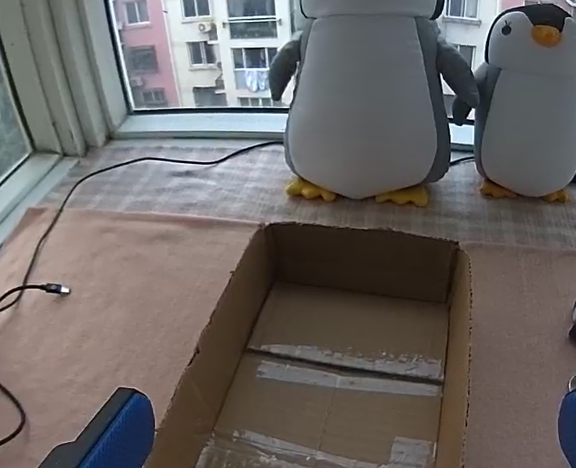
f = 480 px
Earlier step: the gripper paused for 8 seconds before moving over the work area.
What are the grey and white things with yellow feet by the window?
They are plush penguin toys.

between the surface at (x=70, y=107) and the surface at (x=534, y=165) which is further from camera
The surface at (x=70, y=107) is more distant.

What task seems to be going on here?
Possibly putting items into a box

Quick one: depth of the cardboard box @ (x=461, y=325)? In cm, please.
Roughly 31.1 cm.

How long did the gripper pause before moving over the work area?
It paused for 8 seconds.

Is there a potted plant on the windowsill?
No, there isn't.

